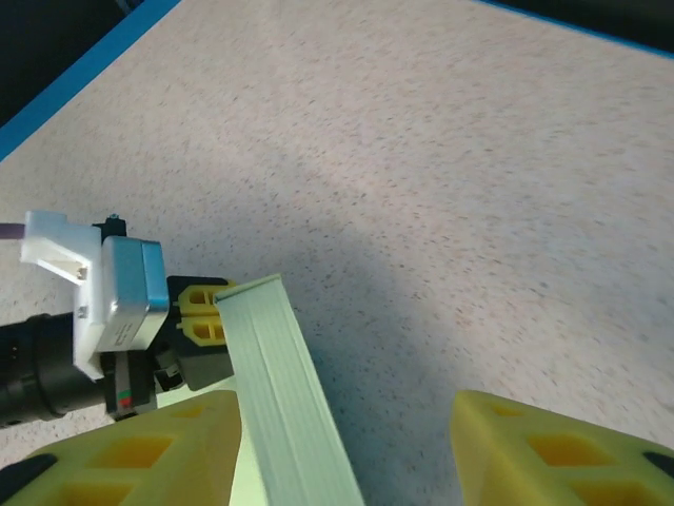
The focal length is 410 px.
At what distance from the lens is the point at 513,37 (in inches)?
16.63

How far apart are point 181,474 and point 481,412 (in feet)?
0.175

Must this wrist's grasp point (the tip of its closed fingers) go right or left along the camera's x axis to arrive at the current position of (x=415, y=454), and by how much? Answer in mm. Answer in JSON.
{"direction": "right", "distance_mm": 52}

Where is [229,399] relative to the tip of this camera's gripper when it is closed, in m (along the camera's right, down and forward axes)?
(-0.025, -0.004, -0.005)

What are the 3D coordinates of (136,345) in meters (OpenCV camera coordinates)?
(-0.097, 0.042, 0.197)

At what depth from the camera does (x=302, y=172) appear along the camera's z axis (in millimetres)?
410

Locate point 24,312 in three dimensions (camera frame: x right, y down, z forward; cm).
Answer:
(-31.9, 5.6, 41.5)

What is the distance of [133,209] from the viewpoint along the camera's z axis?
0.441 metres

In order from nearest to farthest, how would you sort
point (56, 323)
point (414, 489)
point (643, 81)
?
point (56, 323) → point (414, 489) → point (643, 81)

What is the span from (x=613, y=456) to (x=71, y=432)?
1.358 feet

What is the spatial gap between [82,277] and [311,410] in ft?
0.398

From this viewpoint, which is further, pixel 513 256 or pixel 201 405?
pixel 513 256

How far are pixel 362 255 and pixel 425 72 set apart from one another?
8.52 inches

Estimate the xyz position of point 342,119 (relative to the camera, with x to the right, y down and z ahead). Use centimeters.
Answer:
(0.4, -14.2, 42.7)

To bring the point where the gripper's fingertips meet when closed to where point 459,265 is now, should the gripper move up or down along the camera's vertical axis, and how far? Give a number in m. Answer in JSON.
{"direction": "up", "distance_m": 0.028}

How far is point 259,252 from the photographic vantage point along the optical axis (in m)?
0.383

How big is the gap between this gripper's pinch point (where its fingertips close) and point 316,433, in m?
0.112

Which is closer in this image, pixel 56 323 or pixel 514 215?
pixel 56 323

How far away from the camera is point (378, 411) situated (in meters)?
0.304

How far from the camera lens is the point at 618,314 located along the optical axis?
0.967 feet

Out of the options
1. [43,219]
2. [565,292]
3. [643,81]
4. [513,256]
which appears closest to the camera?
[43,219]

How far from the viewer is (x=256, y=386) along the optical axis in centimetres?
20.7

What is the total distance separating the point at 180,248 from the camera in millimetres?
405

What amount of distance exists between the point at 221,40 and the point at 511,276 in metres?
0.460

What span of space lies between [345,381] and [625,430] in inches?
7.44

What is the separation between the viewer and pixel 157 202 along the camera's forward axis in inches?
17.19
